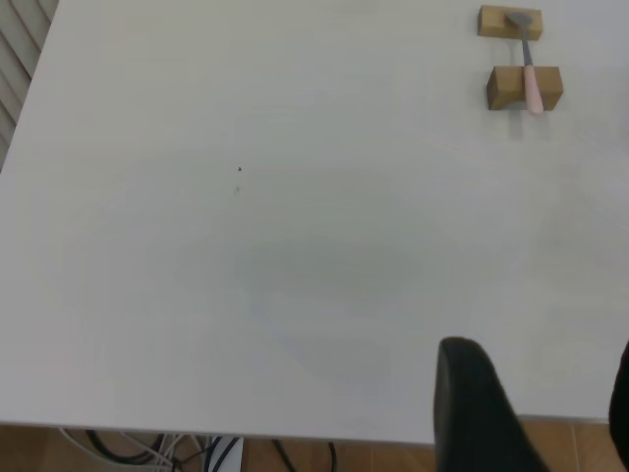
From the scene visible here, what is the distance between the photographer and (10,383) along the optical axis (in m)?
0.464

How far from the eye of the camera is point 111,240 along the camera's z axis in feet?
1.698

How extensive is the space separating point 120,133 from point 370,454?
98.0cm

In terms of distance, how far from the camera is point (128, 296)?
495 mm

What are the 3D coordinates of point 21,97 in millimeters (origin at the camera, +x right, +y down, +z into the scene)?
(-368, -179, 747)

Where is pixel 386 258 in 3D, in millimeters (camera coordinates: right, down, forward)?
(56, 13, 509)

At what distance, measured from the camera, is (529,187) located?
1.770ft

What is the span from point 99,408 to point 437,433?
42.6 centimetres

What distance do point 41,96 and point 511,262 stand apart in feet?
1.520

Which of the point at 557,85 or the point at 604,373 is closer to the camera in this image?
the point at 604,373

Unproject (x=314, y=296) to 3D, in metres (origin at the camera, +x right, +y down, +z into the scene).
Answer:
(-0.005, 0.044, 0.494)

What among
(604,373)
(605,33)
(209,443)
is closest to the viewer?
(604,373)

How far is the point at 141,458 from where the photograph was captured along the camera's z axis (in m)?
1.373

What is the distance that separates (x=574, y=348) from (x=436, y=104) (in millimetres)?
255

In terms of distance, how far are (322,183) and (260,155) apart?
0.065 meters

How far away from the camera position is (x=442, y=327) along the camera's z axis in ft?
1.583

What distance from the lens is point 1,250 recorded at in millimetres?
514

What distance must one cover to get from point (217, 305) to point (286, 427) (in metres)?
0.113

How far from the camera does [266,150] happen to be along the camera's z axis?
0.558m

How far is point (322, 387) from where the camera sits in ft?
1.517

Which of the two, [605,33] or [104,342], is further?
[605,33]

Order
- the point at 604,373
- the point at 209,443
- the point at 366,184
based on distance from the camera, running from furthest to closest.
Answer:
the point at 209,443
the point at 366,184
the point at 604,373

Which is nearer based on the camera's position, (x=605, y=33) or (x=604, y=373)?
(x=604, y=373)
